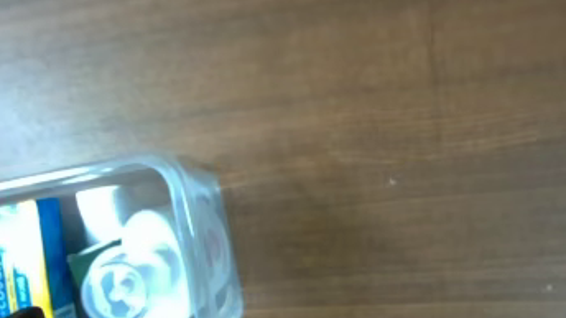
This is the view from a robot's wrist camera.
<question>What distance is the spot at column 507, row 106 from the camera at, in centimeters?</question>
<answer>33.6 centimeters</answer>
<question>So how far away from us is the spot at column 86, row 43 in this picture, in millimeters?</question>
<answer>388 millimeters</answer>
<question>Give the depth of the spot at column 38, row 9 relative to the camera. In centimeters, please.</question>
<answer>39.4 centimeters</answer>
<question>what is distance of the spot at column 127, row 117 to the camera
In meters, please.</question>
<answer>0.383 meters</answer>
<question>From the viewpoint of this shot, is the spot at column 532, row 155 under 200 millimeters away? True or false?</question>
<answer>false</answer>
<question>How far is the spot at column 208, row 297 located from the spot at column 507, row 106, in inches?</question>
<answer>8.6 inches</answer>
